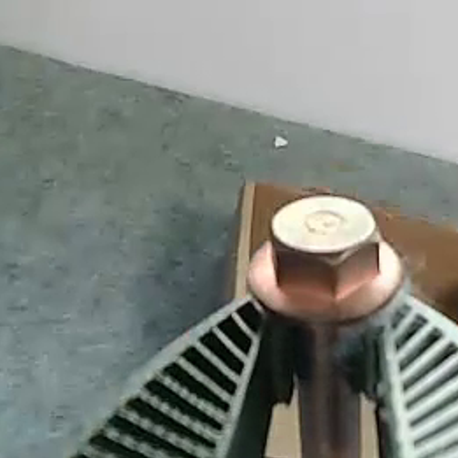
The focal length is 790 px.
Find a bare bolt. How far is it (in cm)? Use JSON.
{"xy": [323, 237], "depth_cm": 10.5}
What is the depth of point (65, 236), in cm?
38.7
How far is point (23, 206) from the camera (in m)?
0.394
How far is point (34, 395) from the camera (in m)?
0.312
